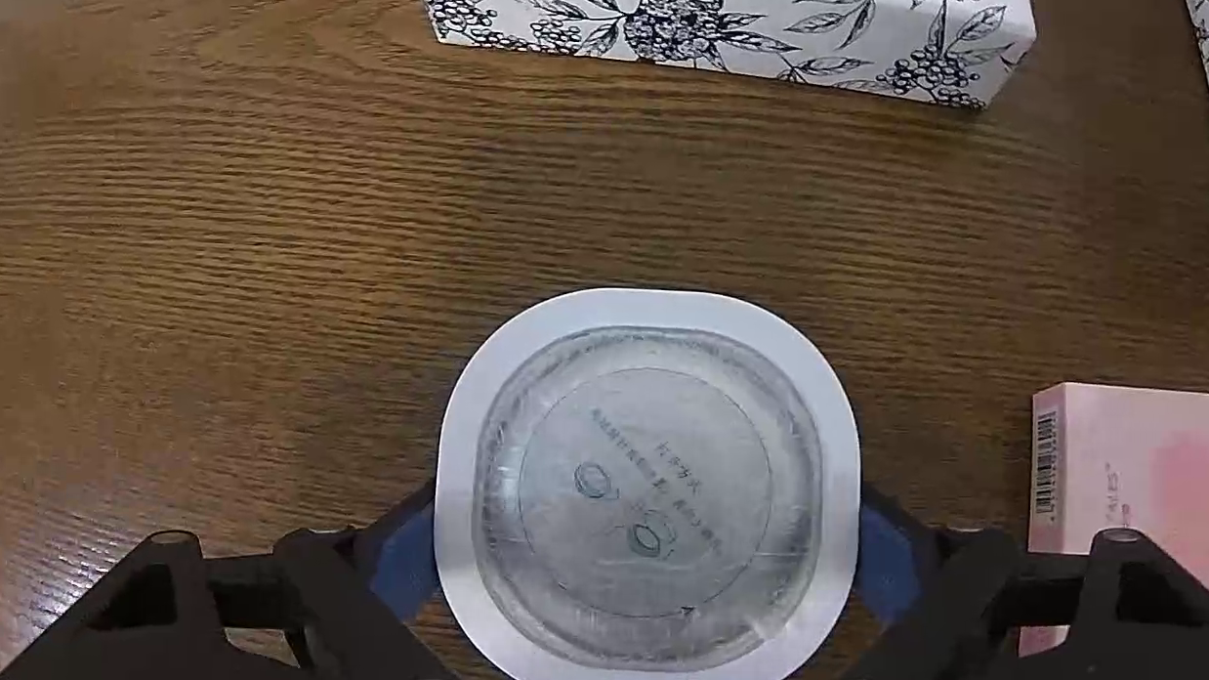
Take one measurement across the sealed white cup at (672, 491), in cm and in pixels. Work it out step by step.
Physical size ≈ 7.5 cm
Edges: (435, 487), (860, 495)
Size in pixels = √((860 − 435)² + (495 − 487)²) = 425 px
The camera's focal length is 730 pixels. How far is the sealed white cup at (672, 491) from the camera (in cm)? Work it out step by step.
Depth = focal length × physical size ÷ size in pixels = 730 × 7.5 ÷ 425 = 12.9 cm
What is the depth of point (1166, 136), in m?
0.184
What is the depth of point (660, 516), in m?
0.123
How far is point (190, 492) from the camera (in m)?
0.154
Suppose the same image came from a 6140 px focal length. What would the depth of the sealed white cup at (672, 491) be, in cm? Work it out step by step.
Depth = focal length × physical size ÷ size in pixels = 6140 × 7.5 ÷ 425 = 108.4 cm
